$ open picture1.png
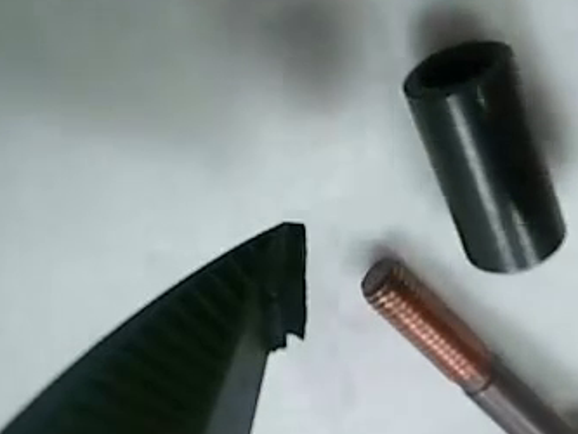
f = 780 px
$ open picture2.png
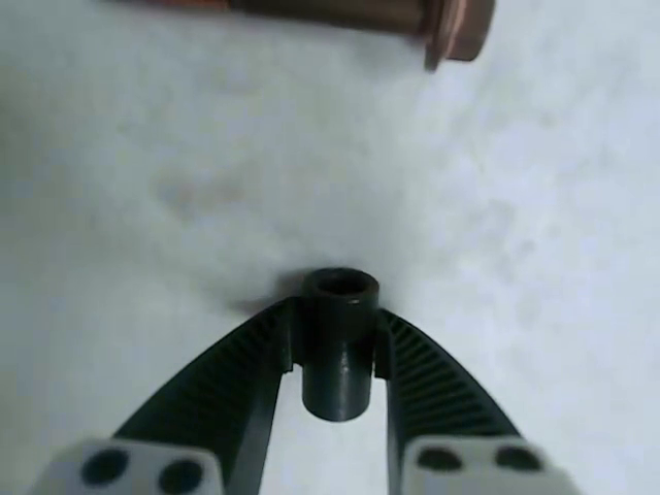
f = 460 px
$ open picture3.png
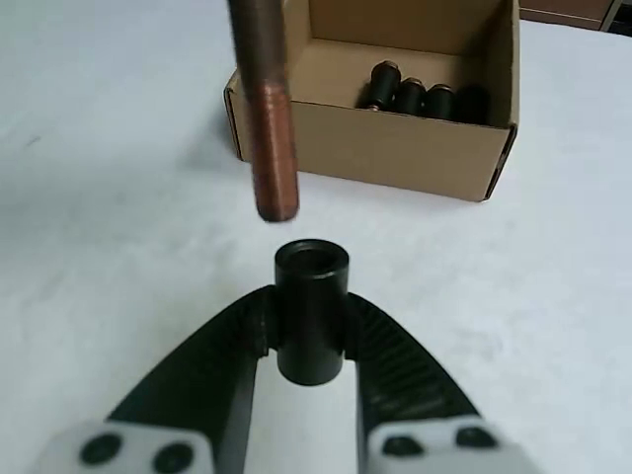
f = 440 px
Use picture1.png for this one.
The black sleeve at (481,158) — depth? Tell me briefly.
11.4 cm from the camera.
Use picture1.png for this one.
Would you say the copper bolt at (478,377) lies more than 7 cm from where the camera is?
Yes
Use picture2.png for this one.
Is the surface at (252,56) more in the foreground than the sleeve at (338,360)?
Yes
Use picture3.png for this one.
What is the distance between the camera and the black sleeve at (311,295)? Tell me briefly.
Maybe 11.6 cm.
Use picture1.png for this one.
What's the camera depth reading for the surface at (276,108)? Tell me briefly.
Its depth is about 13.4 cm.
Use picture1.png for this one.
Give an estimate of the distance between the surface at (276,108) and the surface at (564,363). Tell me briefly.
Roughly 7.8 cm in a straight line.
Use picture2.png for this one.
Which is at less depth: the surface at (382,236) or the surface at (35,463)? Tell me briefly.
I'd say the surface at (382,236).
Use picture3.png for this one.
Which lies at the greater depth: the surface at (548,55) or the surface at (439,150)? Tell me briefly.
The surface at (548,55) is the more distant one.
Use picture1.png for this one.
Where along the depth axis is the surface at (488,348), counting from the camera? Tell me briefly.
The surface at (488,348) sits about 15.6 cm away.
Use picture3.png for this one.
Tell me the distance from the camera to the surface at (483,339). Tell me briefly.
It's about 20.3 cm away.
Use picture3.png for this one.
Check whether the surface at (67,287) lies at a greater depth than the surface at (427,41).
No
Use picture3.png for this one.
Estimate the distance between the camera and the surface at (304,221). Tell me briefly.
Close to 24.8 cm.
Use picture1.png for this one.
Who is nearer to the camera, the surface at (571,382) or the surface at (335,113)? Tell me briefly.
The surface at (335,113) is closer to the camera.
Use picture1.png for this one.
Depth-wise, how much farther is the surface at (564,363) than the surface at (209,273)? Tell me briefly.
Approximately 3.7 cm.
